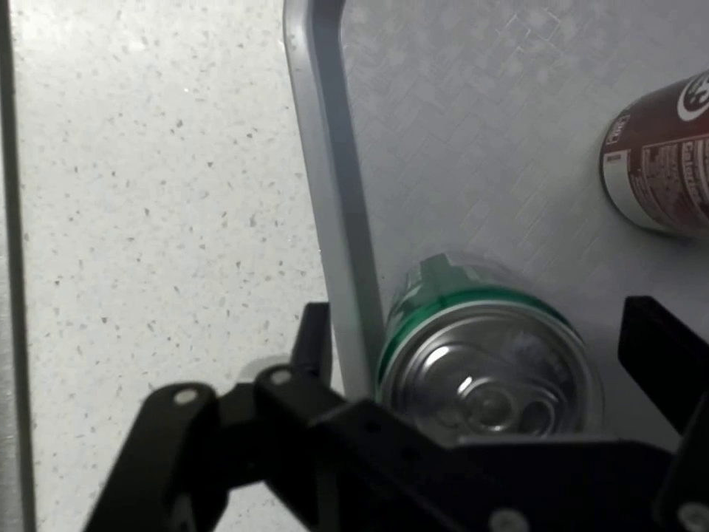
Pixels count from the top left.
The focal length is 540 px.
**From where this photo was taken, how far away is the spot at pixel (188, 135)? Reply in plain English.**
Roughly 9.3 inches.

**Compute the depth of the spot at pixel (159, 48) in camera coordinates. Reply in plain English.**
The depth is 9.2 inches.

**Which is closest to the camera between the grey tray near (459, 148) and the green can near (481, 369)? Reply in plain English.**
That's the green can.

